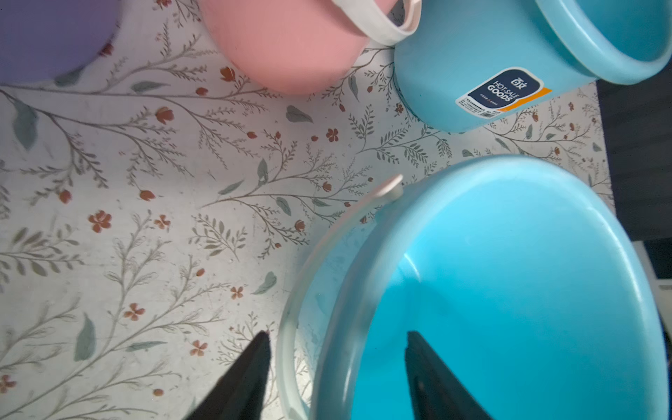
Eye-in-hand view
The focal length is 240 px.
How far is the light blue plastic bucket at (561,44) displaced sideways from the gripper fingers? Measure in mm. Roughly is fine. right 164 mm
Where is the white handle at (390,37) left-right relative to the gripper fingers, and how far? Measure in mm. Roughly is fine. right 36 mm
To aim the TCP right at the light blue plastic bucket at (561,44), is that up or down in the image? up
How much distance separates the camera from the white handle at (390,37)? Measure in mm. Roughly is fine. 153 mm
